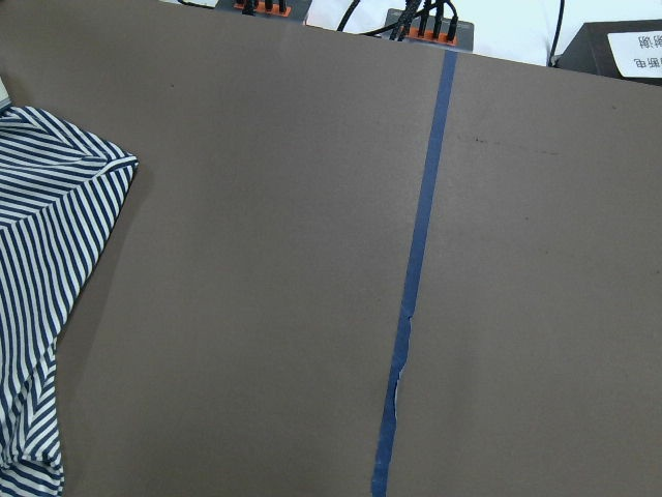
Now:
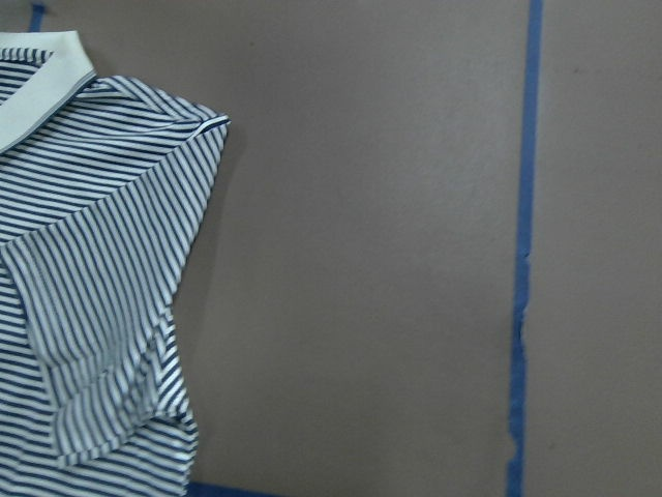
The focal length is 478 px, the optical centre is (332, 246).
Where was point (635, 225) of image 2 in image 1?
[515, 295]
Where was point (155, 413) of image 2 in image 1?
[22, 457]
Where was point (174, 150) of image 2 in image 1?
[77, 187]
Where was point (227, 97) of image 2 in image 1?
[140, 136]
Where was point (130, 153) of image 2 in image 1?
[34, 186]
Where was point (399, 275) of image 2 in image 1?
[286, 329]
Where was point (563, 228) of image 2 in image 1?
[447, 293]
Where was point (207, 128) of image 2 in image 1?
[113, 168]
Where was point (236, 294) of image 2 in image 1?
[123, 336]
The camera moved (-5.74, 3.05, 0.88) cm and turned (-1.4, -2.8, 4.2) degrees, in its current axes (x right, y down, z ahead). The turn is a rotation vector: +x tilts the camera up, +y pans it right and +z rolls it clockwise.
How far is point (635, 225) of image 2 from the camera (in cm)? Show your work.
Match in image 1: (515, 295)
Lens distortion: small
With the camera's turn undone = (515, 295) rotated by (1.4, 2.8, -4.2) degrees = (545, 269)
Shift in x = 545 - 635 = -90 px
Pixels from centre = 545 - 332 = 213 px
Depth = (focal length · move right - pixels from centre · move ahead) / shift = (478 · (-5.74) - 213 · 0.88) / (-90) = (-2743.72 - 187.44) / (-90) = -2931.16 / (-90) = 32.6 cm
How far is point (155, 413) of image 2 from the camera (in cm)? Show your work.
Match in image 1: (22, 457)
Lens distortion: small
With the camera's turn undone = (22, 457) rotated by (1.4, 2.8, -4.2) degrees = (72, 458)
Shift in x = 72 - 155 = -83 px
Pixels from centre = 72 - 332 = -260 px
Depth = (focal length · move right - pixels from centre · move ahead) / shift = (478 · (-5.74) - (-260) · 0.88) / (-83) = (-2743.72 - (-228.8)) / (-83) = -2514.92 / (-83) = 30.3 cm
